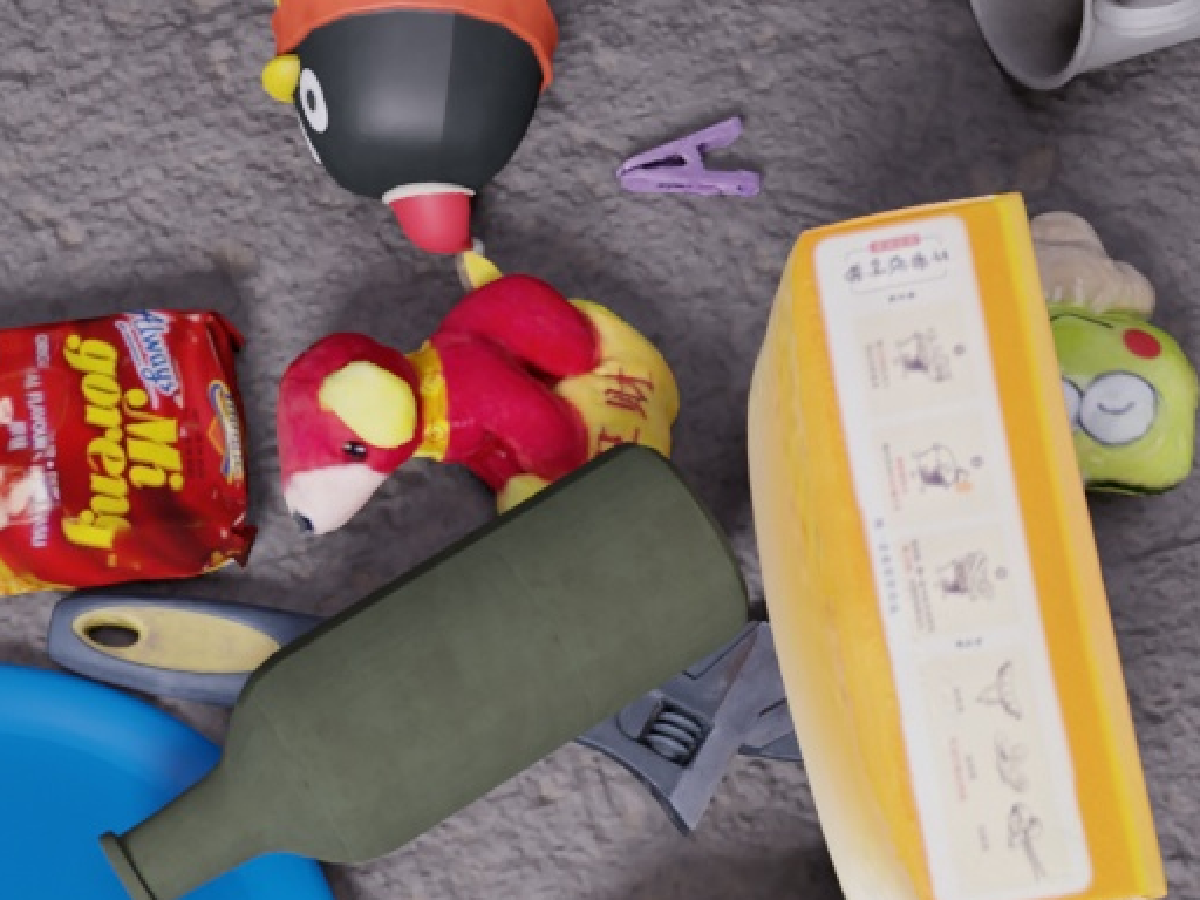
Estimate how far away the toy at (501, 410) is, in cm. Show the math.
Edges: (283, 496), (669, 364)
Actual size ≈ 13.5 cm
Size in the image = √((669 - 283)² + (496 - 364)²) = 408 px
Focal length ≈ 2150 px
Depth = focal length × actual size / size in the image = 2150 × 13.5 / 408 = 71.1 cm
